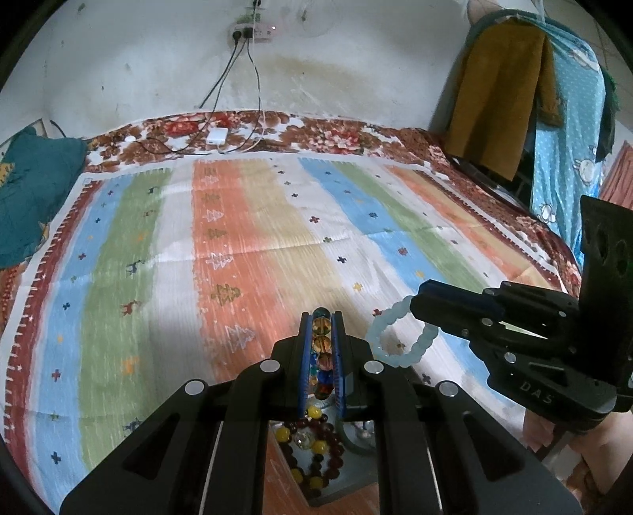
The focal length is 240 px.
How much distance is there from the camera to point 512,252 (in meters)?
0.591

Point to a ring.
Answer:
[376, 345]

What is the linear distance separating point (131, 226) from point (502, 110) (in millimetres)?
1457

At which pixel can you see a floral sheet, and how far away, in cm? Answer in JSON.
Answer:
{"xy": [325, 135], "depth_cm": 89.5}

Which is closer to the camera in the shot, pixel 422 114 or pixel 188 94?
pixel 188 94

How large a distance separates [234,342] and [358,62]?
119.9cm

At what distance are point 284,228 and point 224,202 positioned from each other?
15.1 cm

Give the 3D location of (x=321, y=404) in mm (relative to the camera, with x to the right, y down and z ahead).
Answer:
(1, 137, 206)

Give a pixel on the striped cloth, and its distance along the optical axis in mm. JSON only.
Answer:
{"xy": [245, 238], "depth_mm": 401}

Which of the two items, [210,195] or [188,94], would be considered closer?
[210,195]

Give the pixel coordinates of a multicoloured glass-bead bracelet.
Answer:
(321, 343)

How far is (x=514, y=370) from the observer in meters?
0.073

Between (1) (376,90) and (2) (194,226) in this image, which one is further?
(1) (376,90)

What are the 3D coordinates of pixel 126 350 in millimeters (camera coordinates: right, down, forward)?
(-232, 105, 206)

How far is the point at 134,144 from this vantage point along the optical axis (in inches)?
23.50

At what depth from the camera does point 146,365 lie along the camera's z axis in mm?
204

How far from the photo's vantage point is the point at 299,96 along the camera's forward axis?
888 mm

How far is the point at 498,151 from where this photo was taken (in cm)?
82.8

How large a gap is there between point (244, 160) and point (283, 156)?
0.437ft

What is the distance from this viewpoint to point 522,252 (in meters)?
0.597

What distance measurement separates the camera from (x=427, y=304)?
13.7cm
